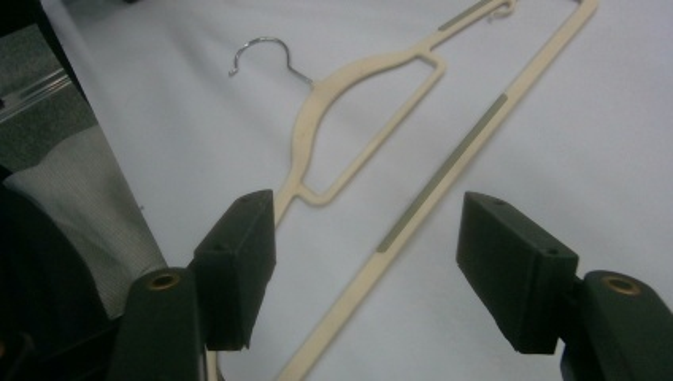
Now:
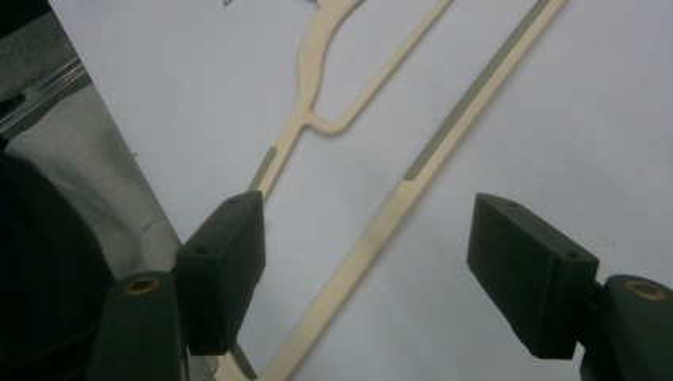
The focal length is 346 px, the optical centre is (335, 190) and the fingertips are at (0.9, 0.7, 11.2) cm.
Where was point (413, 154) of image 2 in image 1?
[386, 228]
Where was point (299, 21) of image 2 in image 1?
[294, 100]
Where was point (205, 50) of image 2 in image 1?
[210, 116]
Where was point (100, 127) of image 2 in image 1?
[106, 172]
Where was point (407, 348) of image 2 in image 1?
out of view
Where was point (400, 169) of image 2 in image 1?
[373, 242]
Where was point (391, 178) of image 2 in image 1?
[366, 248]
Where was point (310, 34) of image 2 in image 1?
[304, 113]
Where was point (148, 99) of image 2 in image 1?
[156, 156]
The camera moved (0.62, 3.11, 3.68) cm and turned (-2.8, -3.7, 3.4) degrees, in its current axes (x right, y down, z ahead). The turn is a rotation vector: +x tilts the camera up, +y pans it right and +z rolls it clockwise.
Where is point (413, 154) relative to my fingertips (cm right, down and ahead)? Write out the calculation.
Match in image 1: (386, 228)
Lens distortion: small
Without the rotation = (386, 228) rotated by (2.8, 3.7, -3.4) degrees = (411, 208)
Disparity in y = 208 − 154 = 54 px
Pixels from centre = 208 − 190 = 18 px
Depth = (focal length × move down − pixels from centre × move ahead) / disparity = (346 × 3.11 − 18 × 3.68) / 54 = (1076.06 − 66.24) / 54 = 1009.82 / 54 = 18.7 cm
Right of the camera = (x − centre x) × depth / focal length = (413 − 335) × 18.7 / 346 = 4.2 cm
Down from the camera = (y − centre y) × depth / focal length = (154 − 190) × 18.7 / 346 = -1.9 cm
From the fingertips = (right, down, depth) − fingertips = (4.2, -1.9, 18.7) − (0.9, 0.7, 11.2) = (3.3, -2.6, 7.5) cm
Between the fingers? no
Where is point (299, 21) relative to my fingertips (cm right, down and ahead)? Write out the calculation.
Match in image 1: (294, 100)
Lens distortion: small
Without the rotation = (294, 100) rotated by (2.8, 3.7, -3.4) degrees = (310, 84)
Disparity in y = 84 − 21 = 63 px
Pixels from centre = 84 − 190 = -106 px
Depth = (focal length × move down − pixels from centre × move ahead) / disparity = (346 × 3.11 − (-106) × 3.68) / 63 = (1076.06 − (-390.08)) / 63 = 1466.14 / 63 = 23.3 cm
Right of the camera = (x − centre x) × depth / focal length = (299 − 335) × 23.3 / 346 = -2.4 cm
Down from the camera = (y − centre y) × depth / focal length = (21 − 190) × 23.3 / 346 = -11.4 cm
From the fingertips = (right, down, depth) − fingertips = (-2.4, -11.4, 23.3) − (0.9, 0.7, 11.2) = (-3.3, -12.1, 12.1) cm
Between the fingers? no
